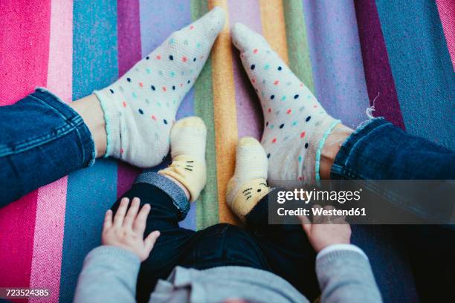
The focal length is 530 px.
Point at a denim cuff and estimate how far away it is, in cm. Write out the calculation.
Position in the image: (71, 122)
Edge pixels: (42, 88), (95, 157)
Size in pixels = √((95 - 42)² + (157 - 88)²) = 87 px
Actual size ≈ 10.7 cm
Distance = focal length × actual size / size in pixels = 530 × 10.7 / 87 = 65.2 cm
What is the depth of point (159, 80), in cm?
74.1
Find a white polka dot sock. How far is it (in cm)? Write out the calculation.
Position in the image: (155, 92)
Edge pixels: (114, 156), (215, 7)
Size in pixels = √((215 - 114)² + (156 - 7)²) = 180 px
Actual size ≈ 24.8 cm
Distance = focal length × actual size / size in pixels = 530 × 24.8 / 180 = 73.0 cm
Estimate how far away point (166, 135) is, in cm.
73.2
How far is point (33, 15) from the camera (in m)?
0.74
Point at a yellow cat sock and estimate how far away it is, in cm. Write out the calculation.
Position in the image: (188, 155)
Edge pixels: (188, 117), (191, 201)
Size in pixels = √((191 - 188)² + (201 - 117)²) = 84 px
Actual size ≈ 11.4 cm
Distance = focal length × actual size / size in pixels = 530 × 11.4 / 84 = 71.9 cm
